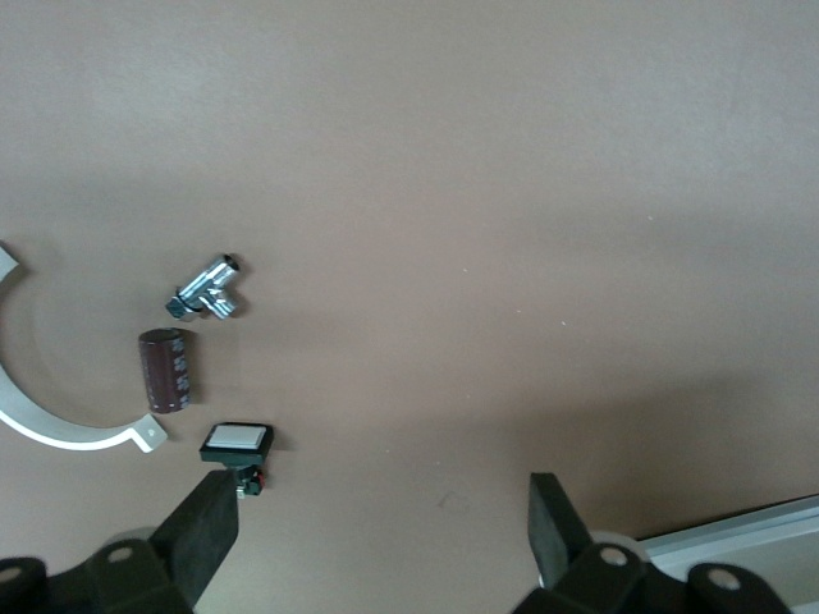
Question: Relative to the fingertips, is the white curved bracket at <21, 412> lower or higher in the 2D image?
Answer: higher

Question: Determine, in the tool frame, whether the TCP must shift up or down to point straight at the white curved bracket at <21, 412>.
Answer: down

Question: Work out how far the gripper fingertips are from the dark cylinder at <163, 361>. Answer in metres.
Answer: 0.273 m

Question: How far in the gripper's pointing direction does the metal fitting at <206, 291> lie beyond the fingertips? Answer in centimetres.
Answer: 19.8 cm

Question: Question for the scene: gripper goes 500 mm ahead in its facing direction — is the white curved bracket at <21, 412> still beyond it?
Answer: no

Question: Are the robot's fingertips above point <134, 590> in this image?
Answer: yes

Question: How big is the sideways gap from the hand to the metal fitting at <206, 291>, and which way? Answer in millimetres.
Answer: left by 139 mm

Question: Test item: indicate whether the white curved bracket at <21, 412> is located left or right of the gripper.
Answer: left

